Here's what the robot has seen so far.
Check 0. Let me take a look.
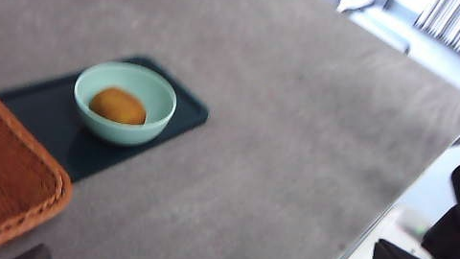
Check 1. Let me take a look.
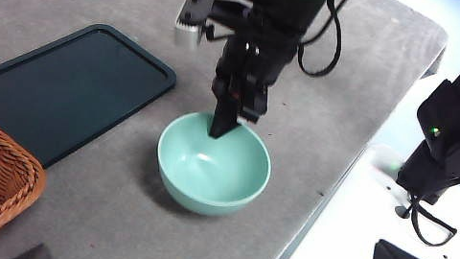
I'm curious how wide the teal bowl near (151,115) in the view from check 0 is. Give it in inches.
About 4.7 in.
